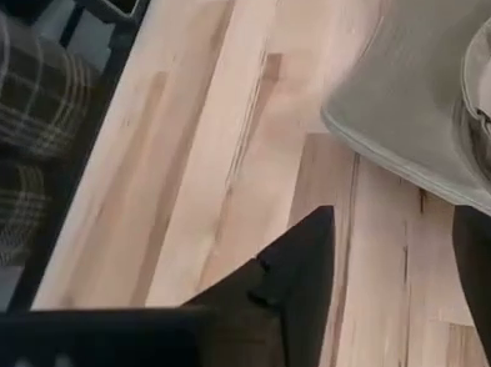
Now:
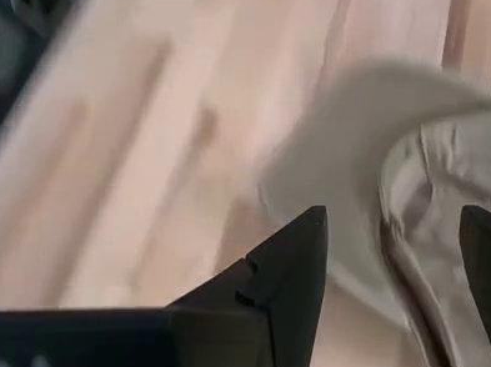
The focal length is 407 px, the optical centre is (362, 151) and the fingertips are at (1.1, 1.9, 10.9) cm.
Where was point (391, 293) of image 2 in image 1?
[487, 191]
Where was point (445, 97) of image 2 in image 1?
out of view
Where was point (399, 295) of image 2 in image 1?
out of view
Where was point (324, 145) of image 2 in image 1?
[394, 59]
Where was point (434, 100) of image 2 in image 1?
out of view
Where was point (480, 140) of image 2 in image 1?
out of view
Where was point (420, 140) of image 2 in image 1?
out of view
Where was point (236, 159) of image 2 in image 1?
[303, 94]
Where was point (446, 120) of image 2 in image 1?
out of view
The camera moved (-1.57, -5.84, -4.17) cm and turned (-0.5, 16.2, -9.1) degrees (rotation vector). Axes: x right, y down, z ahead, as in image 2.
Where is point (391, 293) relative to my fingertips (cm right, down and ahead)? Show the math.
Same point in image 1: (487, 191)
Lens distortion: small
With the camera's turn undone = (487, 191) rotated by (0.5, -16.2, 9.1) degrees = (361, 195)
Parallax in y = 195 - 293 = -98 px
Pixels from centre = 195 - 151 = 44 px
Depth = (focal length * move down - pixels from centre * move ahead) / parallax = (407 * (-5.84) - 44 * (-4.17)) / (-98) = (-2376.88 - (-183.48)) / (-98) = -2193.4 / (-98) = 22.4 cm
Right of the camera = (x - centre x) * depth / focal length = (391 - 362) * 22.4 / 407 = 1.6 cm
Down from the camera = (y - centre y) * depth / focal length = (293 - 151) * 22.4 / 407 = 7.8 cm
From the fingertips = (right, down, depth) - fingertips = (1.6, 7.8, 22.4) - (1.1, 1.9, 10.9) = (0.5, 5.9, 11.5) cm
Is that point where the fingertips would close? no
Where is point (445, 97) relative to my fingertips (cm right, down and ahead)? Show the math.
Same point in image 1: out of view, so can't triangulate
Estimated depth ~ 27.9 cm
Right of the camera = (x - centre x) * depth / focal length = (445 - 362) * 27.9 / 407 = 5.7 cm
Down from the camera = (y - centre y) * depth / focal length = (97 - 151) * 27.9 / 407 = -3.7 cm
From the fingertips = (right, down, depth) - fingertips = (5.7, -3.7, 27.9) - (1.1, 1.9, 10.9) = (4.6, -5.6, 17.0) cm
Is that point where the fingertips would close? no
